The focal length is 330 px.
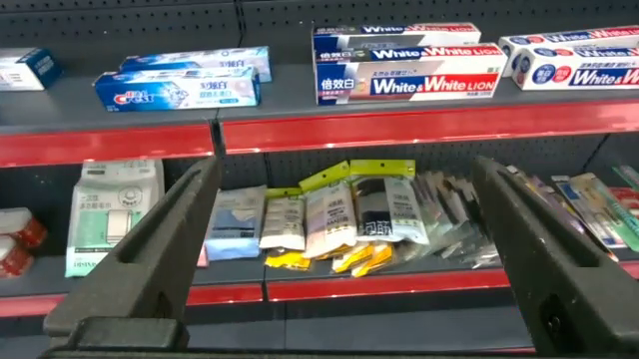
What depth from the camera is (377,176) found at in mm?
770

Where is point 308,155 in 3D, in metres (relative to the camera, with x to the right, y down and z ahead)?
(-0.028, -0.057, 0.825)

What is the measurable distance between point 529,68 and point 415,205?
37.3 cm

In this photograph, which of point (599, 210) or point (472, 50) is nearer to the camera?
point (472, 50)

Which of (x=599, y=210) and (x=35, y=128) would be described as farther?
(x=599, y=210)

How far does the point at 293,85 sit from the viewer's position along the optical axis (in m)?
0.461

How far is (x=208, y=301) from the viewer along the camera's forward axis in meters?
0.709

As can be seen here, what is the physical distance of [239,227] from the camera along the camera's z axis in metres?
0.752

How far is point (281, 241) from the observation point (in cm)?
72.8

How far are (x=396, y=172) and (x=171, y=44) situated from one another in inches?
21.16

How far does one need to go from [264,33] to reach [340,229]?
0.418 m

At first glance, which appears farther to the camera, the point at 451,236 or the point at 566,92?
the point at 451,236

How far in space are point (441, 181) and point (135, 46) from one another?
731mm

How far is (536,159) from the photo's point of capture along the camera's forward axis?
35.57 inches

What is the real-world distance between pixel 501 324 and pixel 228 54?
1101mm

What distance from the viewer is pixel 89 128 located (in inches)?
15.89

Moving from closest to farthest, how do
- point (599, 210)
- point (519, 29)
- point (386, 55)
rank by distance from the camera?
1. point (386, 55)
2. point (519, 29)
3. point (599, 210)

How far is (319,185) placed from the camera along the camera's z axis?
2.669 feet

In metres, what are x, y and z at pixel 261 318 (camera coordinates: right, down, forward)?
(-0.182, 0.443, 1.031)

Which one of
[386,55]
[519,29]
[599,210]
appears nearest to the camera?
[386,55]

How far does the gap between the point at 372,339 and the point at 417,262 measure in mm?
430

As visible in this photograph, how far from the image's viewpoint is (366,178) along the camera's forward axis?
2.497 feet

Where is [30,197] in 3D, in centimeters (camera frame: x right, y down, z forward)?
(-74.9, 5.3, 85.2)
